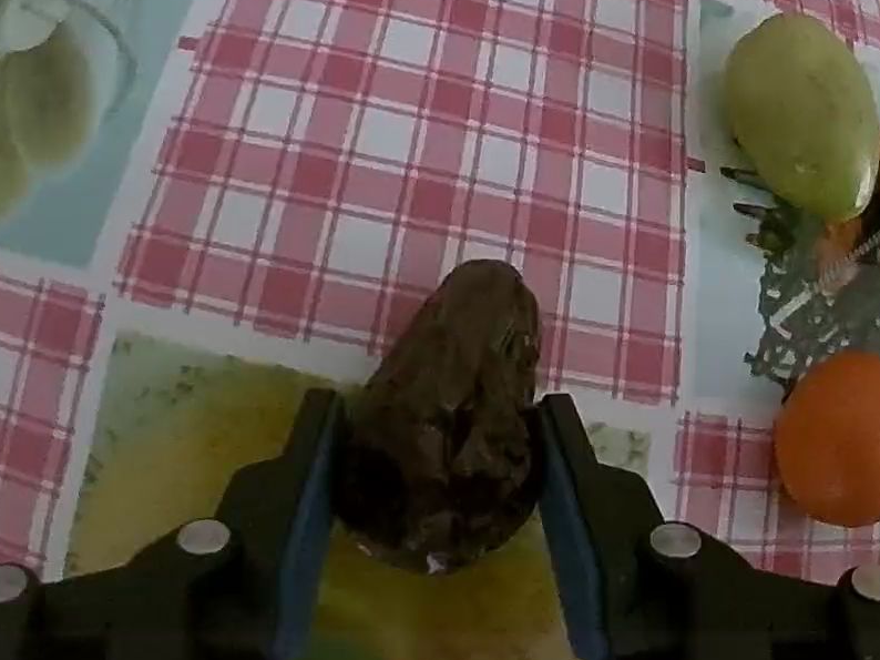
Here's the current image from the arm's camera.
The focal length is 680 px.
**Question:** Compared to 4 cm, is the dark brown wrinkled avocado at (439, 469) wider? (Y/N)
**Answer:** N

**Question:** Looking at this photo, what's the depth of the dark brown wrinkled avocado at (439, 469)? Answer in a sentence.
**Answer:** The dark brown wrinkled avocado at (439, 469) sits about 9.2 cm away.

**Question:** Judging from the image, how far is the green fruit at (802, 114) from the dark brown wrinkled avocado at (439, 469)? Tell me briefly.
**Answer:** Roughly 11.5 cm in a straight line.

